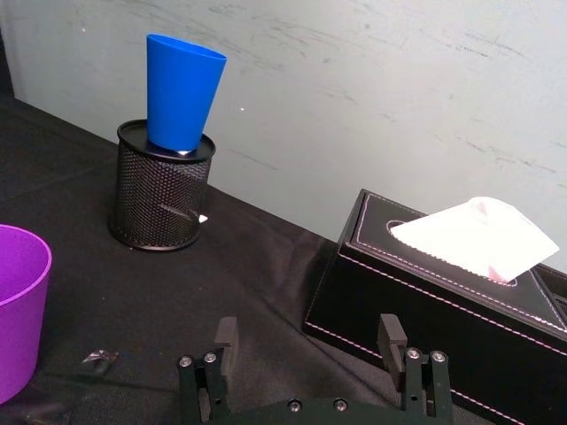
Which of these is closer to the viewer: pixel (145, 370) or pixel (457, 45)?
pixel (145, 370)
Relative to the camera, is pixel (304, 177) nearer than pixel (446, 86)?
no
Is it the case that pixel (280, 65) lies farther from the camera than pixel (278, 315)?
yes
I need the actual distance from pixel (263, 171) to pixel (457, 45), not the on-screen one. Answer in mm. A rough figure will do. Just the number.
408
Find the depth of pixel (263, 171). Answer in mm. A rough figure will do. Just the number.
736
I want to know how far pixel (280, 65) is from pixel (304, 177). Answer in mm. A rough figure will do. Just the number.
218
